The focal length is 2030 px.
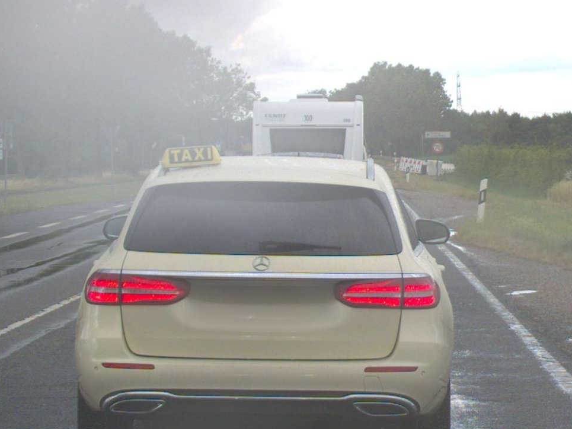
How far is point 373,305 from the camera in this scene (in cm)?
899

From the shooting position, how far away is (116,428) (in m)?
9.20

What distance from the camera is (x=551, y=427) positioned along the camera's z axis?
11194 millimetres

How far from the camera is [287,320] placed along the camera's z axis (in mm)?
9047

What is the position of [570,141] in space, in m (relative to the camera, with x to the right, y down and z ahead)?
(10.36, -2.63, 73.69)

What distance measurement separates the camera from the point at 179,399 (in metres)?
8.96

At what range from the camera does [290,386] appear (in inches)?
351

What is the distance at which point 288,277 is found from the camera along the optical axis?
898 cm

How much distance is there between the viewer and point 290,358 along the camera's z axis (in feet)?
29.5

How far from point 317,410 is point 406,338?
19.8 inches

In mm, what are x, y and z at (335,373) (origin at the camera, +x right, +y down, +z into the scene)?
(220, 697, 8985)

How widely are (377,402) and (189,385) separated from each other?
2.72 feet

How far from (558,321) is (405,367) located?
33.5ft

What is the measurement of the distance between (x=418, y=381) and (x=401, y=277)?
46cm

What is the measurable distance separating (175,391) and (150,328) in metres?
0.30

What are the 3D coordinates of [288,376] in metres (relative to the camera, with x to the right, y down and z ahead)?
(0.01, 0.71, 8.95)

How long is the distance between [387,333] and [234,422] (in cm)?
78

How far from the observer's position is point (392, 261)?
897 cm
